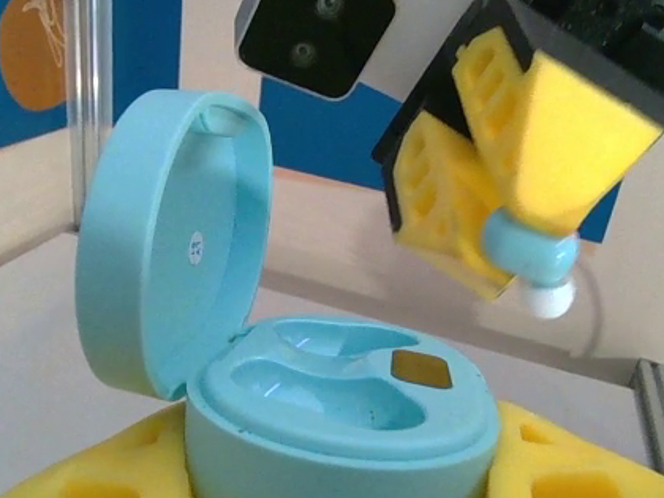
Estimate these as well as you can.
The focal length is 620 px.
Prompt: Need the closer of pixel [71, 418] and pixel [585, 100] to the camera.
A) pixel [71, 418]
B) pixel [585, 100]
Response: B)

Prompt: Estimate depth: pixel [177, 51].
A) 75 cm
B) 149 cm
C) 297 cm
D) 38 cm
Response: A)

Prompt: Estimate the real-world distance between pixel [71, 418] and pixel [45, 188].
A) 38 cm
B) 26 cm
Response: A)

